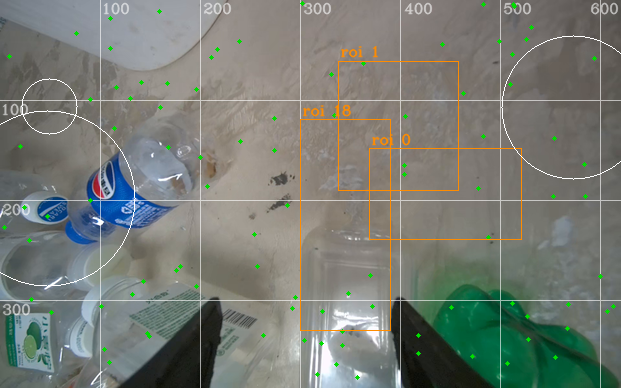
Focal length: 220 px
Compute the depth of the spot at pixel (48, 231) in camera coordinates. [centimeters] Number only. 22.0
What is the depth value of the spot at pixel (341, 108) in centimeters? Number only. 16.1
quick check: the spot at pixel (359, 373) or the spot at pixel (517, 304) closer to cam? spot at pixel (517, 304)
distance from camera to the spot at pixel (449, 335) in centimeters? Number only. 11.5
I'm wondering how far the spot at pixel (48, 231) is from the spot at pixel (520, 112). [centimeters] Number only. 40.6
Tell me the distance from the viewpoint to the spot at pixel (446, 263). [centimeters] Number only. 14.0
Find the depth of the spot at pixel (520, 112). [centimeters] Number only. 12.7
